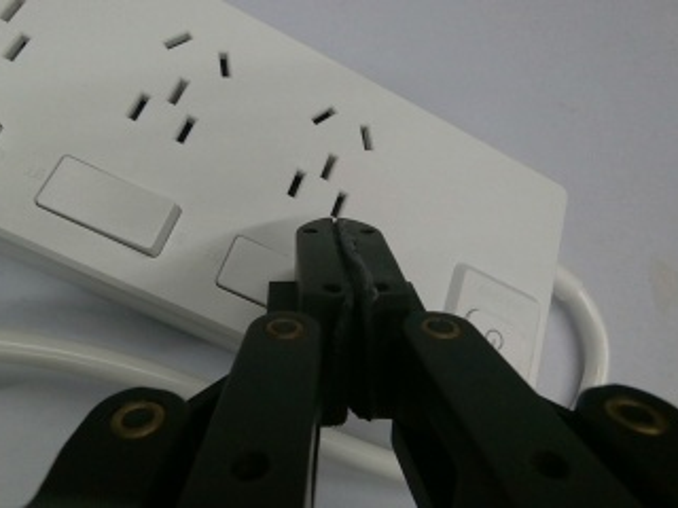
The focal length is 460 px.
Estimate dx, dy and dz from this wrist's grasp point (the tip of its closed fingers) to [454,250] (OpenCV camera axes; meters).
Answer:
(0.031, -0.003, 0.021)

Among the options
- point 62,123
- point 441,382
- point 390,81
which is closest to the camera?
point 441,382

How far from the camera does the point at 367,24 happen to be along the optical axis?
0.570ft

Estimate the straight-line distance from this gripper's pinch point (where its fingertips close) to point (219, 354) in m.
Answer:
0.045

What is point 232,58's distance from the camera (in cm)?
12.5

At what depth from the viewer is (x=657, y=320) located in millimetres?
187

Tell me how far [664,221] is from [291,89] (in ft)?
0.553

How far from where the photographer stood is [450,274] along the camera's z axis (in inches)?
5.12

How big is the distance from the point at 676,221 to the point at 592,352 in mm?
81

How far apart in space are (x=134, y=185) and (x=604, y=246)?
17.2 cm

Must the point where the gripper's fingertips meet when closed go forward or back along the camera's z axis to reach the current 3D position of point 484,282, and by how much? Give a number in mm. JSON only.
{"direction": "forward", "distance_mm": 20}

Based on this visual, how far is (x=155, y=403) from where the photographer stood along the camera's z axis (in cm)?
5.9

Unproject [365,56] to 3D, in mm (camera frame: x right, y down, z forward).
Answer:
(9, -73, 169)

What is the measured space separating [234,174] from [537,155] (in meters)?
0.126

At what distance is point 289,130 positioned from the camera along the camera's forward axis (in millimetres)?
125

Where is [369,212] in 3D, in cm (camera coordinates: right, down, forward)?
(0.8, -1.1, 12.7)

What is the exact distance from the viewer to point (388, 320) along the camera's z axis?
7.8 cm

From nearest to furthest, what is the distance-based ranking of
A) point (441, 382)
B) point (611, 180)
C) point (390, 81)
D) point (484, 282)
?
point (441, 382)
point (484, 282)
point (390, 81)
point (611, 180)

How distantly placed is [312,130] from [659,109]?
182 mm

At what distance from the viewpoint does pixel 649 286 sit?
19.0 cm

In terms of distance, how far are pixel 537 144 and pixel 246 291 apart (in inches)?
5.39

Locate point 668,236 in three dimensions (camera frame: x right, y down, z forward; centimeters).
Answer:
(13.6, -0.7, 20.0)

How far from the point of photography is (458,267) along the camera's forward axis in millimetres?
131

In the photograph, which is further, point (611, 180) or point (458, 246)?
point (611, 180)

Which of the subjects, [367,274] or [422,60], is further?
[422,60]

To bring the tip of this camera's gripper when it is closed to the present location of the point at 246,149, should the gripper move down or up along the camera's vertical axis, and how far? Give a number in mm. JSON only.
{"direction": "up", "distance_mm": 30}

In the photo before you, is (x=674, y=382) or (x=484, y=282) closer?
(x=484, y=282)
